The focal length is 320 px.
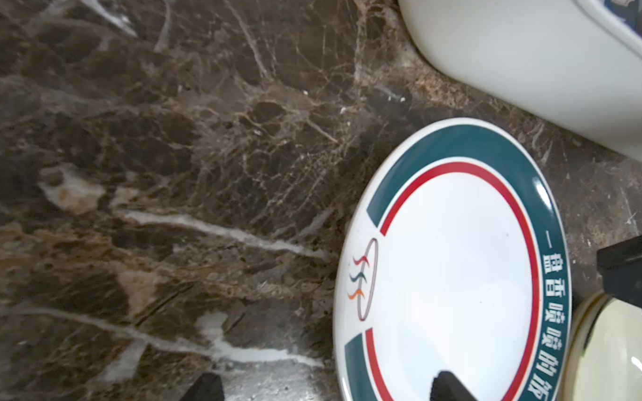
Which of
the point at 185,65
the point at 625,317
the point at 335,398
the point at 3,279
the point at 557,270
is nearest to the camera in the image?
the point at 3,279

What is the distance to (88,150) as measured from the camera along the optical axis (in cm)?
10.6

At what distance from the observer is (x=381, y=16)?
17.0cm

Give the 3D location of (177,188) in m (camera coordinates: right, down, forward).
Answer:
(-0.053, -0.004, 0.118)

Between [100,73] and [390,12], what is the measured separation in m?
0.14

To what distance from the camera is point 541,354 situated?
0.658ft

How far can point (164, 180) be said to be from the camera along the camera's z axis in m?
0.12

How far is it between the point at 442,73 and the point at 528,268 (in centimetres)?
13.3

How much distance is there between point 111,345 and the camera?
0.345 feet

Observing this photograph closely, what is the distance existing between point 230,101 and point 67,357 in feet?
0.32

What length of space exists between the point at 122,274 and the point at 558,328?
0.25 m

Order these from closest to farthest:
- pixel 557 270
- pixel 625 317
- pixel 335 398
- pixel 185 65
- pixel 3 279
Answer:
pixel 3 279
pixel 185 65
pixel 335 398
pixel 557 270
pixel 625 317

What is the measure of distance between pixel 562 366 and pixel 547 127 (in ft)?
0.52

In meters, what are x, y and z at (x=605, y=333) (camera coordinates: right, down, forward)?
(0.234, 0.102, 0.253)

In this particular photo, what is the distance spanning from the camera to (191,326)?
11.7 centimetres

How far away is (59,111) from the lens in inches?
4.08

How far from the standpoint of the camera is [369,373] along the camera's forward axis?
13.9 cm

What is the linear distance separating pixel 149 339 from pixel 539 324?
228 mm

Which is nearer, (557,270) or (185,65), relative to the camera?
(185,65)

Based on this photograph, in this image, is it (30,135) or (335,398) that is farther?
(335,398)

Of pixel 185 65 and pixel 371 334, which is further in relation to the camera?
pixel 371 334

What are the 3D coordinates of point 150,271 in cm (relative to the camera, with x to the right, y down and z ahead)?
(-6.0, 2.3, 11.2)

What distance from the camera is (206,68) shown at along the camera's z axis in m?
0.13
